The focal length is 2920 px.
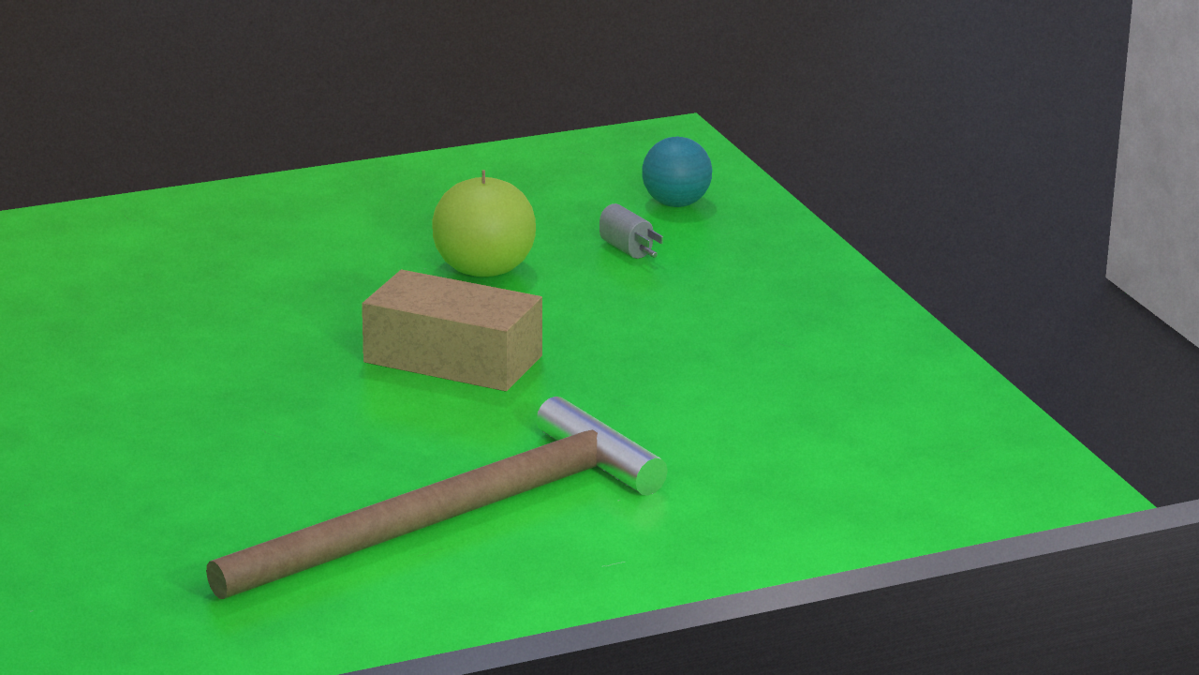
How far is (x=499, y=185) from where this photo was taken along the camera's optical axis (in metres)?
2.22

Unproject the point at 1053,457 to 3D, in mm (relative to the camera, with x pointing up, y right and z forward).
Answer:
(-81, 309, 1988)

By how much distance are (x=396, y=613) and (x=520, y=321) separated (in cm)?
33.1

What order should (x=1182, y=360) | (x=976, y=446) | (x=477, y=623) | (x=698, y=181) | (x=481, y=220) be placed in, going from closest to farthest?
(x=477, y=623)
(x=976, y=446)
(x=481, y=220)
(x=698, y=181)
(x=1182, y=360)

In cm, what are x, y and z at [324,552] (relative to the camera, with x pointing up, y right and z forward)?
(-13.5, -17.2, 183.2)

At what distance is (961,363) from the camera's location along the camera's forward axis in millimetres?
2115

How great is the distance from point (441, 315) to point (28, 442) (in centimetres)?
30.0

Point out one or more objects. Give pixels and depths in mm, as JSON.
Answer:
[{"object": "box", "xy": [452, 330], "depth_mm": 2061}, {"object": "plug", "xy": [628, 232], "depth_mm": 2258}]

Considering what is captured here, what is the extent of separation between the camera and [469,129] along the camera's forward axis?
4295mm

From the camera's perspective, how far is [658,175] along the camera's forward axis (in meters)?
2.33

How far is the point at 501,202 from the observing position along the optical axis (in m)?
2.20

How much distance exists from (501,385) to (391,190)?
371 millimetres

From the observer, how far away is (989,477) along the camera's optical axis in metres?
1.96

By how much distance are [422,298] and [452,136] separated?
2.20 metres

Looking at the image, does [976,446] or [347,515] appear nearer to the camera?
[347,515]

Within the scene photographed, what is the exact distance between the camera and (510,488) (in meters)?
1.91

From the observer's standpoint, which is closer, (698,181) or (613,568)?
(613,568)

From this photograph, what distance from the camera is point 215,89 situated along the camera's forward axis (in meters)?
4.43
